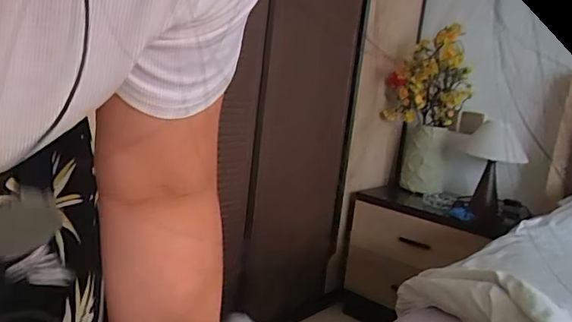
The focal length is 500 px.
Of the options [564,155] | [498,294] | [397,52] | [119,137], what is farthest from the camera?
[397,52]

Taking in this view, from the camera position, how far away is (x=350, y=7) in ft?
5.442

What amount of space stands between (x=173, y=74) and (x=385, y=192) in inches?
69.46

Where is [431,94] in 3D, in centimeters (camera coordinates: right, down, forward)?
(52.6, -24.0, 181.5)

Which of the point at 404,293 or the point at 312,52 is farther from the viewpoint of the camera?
the point at 312,52

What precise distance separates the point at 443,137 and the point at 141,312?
5.725 feet

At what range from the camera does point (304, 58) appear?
1731 millimetres

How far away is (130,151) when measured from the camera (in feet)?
1.097

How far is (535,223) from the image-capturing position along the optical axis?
53.19 inches

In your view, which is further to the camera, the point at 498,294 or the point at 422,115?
the point at 422,115

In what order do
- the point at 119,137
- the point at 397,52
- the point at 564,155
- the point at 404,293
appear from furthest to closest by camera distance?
the point at 397,52 → the point at 564,155 → the point at 404,293 → the point at 119,137

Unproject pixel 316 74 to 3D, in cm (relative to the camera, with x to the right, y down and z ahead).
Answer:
(10.6, -29.9, 172.3)

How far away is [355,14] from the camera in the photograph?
65.82 inches

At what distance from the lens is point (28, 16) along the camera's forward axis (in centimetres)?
22.4

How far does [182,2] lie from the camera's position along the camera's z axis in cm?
24.8

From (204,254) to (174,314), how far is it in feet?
0.154

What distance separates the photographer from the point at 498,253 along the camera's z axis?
120.1 centimetres

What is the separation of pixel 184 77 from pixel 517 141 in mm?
1671

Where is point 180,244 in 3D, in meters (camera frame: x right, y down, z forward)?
(-0.072, 0.058, 0.344)

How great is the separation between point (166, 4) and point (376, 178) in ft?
6.018

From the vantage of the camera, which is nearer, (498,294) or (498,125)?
(498,294)

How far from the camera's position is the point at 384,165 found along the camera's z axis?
6.603 feet

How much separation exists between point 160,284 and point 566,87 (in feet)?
6.178
